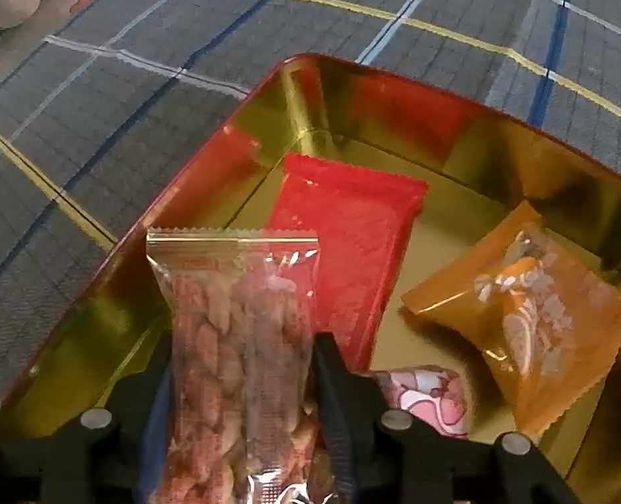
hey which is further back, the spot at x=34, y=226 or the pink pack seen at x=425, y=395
the spot at x=34, y=226

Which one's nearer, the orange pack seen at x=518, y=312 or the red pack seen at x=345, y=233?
the orange pack

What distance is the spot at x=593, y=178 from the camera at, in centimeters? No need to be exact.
12 cm

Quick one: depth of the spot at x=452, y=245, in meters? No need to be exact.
0.16 m

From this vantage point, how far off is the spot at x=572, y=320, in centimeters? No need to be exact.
12 cm

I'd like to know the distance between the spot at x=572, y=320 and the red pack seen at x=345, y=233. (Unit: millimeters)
90 mm

